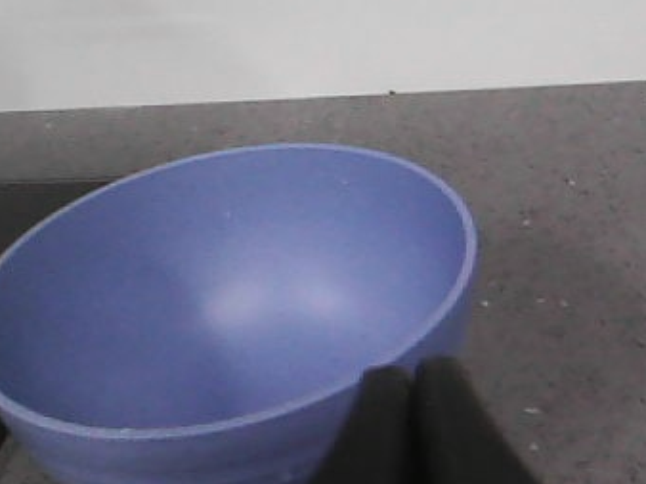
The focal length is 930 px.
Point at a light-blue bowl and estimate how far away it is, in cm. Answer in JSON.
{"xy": [174, 339], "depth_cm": 33.2}
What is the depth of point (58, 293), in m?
0.309
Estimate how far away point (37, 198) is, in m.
0.473
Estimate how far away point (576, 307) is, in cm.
36.3
